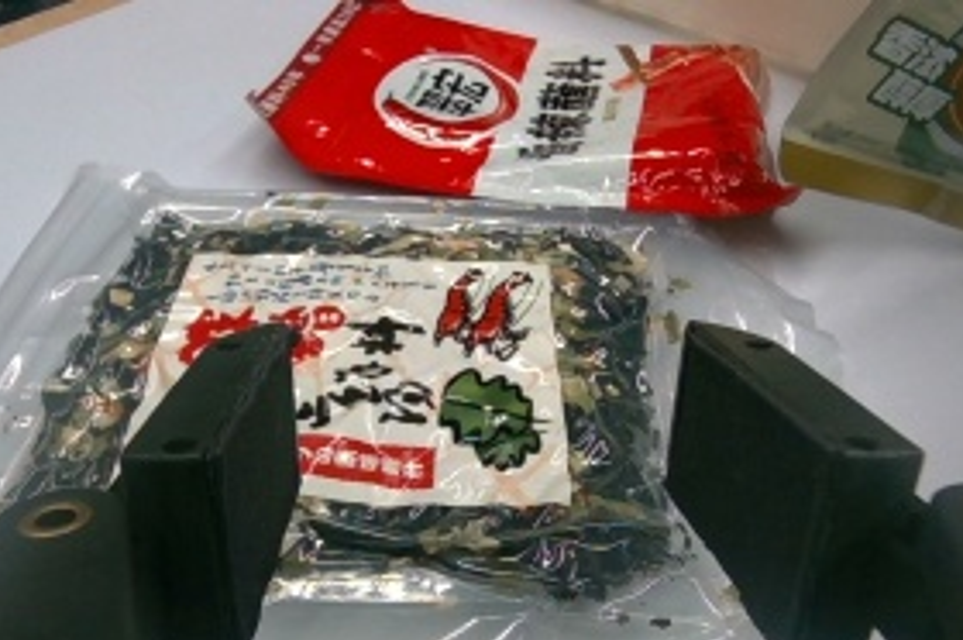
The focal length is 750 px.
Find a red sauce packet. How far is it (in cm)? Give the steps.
Location: (417, 101)
Edges: (279, 79), (763, 143)
Size in pixels = sqrt((763 - 279)**2 + (143 - 79)**2) = 488 px
Actual size ~ 20.2 cm
Distance = focal length * actual size / size in pixels = 750 * 20.2 / 488 = 31.0 cm
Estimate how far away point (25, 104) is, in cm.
34.2
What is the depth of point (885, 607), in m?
0.079
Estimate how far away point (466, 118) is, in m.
0.321
